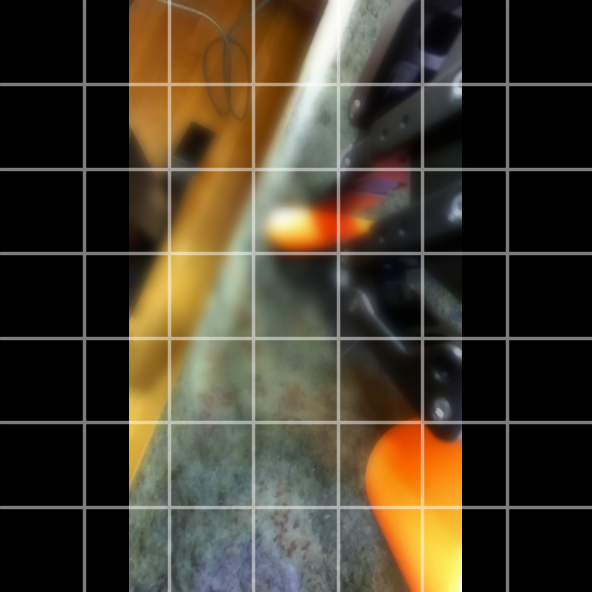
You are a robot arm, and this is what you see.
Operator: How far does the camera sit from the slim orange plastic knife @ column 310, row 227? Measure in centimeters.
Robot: It's about 15.8 centimetres away.
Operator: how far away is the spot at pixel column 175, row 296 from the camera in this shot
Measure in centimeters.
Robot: The depth is 102.3 centimetres.
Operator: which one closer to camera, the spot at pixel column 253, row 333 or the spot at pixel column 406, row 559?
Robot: It's the spot at pixel column 406, row 559.
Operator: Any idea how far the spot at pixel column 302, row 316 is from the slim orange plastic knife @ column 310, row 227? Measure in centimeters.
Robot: Approximately 4.4 centimetres.
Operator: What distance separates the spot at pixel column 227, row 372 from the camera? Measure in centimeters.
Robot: Close to 16.1 centimetres.
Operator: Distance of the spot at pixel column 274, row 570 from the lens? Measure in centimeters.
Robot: 16.0 centimetres or so.
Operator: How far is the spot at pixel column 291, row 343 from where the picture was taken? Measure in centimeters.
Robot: 16.8 centimetres or so.
